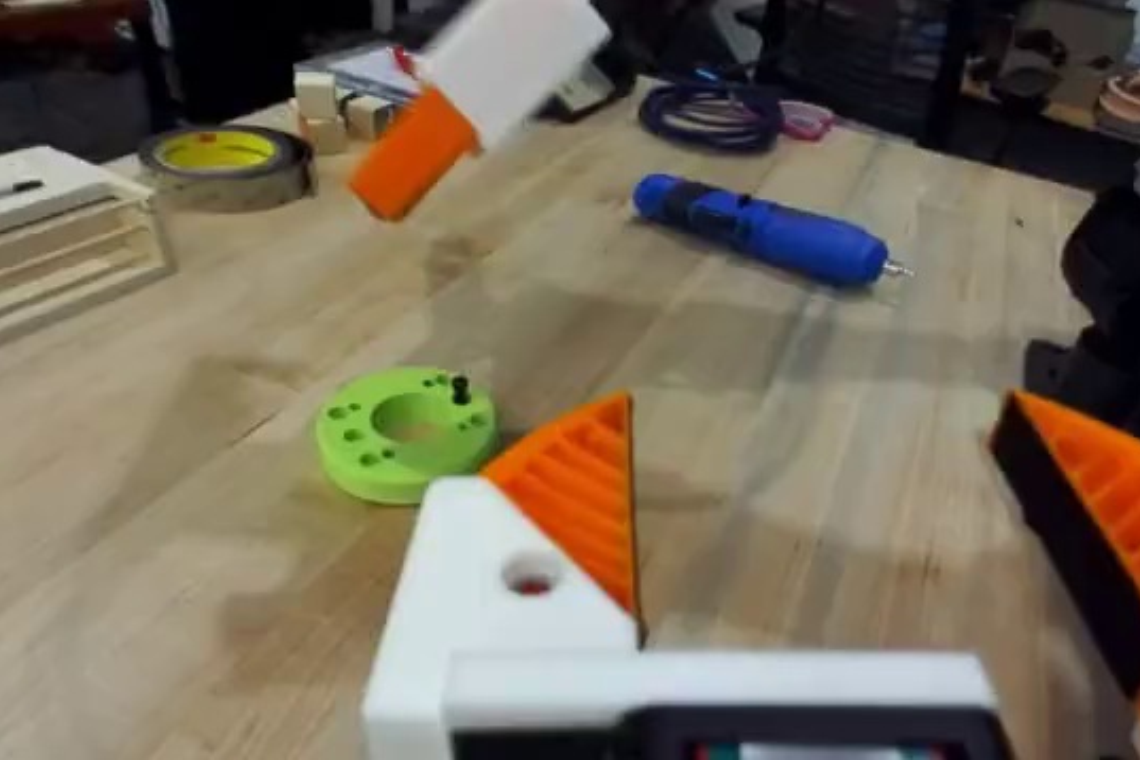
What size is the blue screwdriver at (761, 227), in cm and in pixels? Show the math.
Actual size: about 22.7 cm
Opposite edges: (638, 186), (904, 275)
Apparent size = sqrt((904 - 638)^2 + (275 - 186)^2) = 280 px
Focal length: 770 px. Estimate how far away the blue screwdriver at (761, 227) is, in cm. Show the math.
Depth = focal length * actual size / apparent size = 770 * 22.7 / 280 = 62.4 cm
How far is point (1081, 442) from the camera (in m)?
0.148
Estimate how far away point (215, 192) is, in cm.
55.4
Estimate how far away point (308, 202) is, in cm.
59.3
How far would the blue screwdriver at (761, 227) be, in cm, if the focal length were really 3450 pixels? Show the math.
Depth = focal length * actual size / apparent size = 3450 * 22.7 / 280 = 279.7 cm
